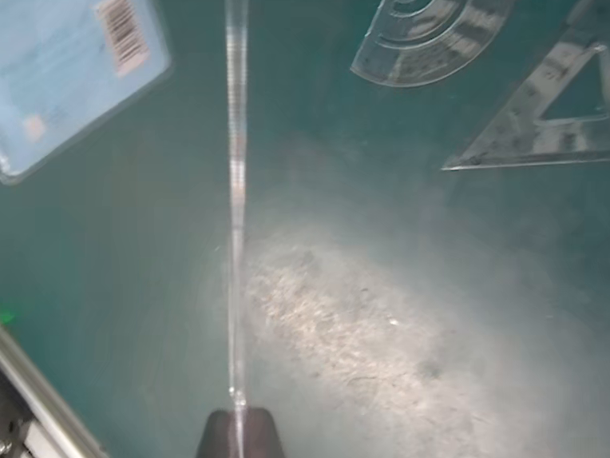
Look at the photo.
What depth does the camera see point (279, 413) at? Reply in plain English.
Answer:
About 33.2 centimeters.
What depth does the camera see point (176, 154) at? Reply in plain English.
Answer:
About 34.3 centimeters.
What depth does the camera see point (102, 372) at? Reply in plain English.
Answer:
About 40.1 centimeters.
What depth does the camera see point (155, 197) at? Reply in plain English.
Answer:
About 35.6 centimeters.
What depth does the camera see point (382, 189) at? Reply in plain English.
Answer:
About 28.6 centimeters.
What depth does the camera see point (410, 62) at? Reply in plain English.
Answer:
About 27.0 centimeters.
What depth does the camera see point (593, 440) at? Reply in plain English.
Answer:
Around 26.1 centimeters.
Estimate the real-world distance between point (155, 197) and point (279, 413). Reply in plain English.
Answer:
14.7 centimeters
